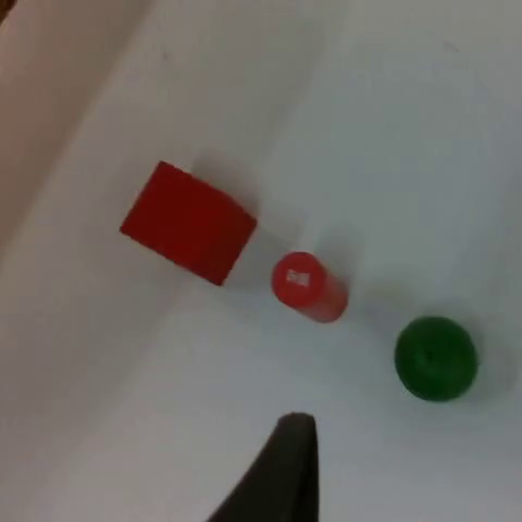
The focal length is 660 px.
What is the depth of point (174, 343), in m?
0.40
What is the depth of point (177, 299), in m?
0.41
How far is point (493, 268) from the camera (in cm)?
37.5
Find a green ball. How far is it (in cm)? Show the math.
Position in the image: (436, 358)
Edge pixels: (436, 317), (436, 400)
Size in the image = 400 − 317 = 83 px
True size ≈ 4.3 cm
Depth = focal length × true size ÷ size in the image = 660 × 4.3 ÷ 83 = 34.2 cm
